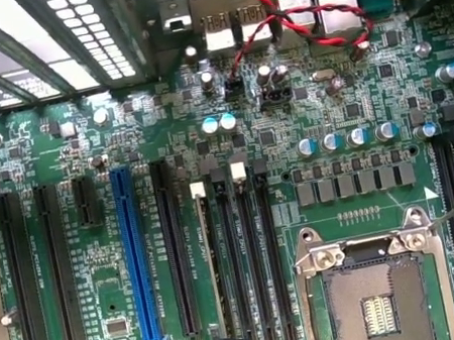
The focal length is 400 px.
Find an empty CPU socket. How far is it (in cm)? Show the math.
Position in the image: (378, 311)
Opposite edges: (304, 321), (449, 293)
Apparent size = √((449 - 304)² + (321 - 293)²) = 148 px
Real size ≈ 7.6 cm
Distance from the camera = focal length × real size / apparent size = 400 × 7.6 / 148 = 20.5 cm
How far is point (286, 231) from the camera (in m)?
0.206
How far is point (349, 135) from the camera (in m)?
0.199
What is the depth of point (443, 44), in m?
0.204
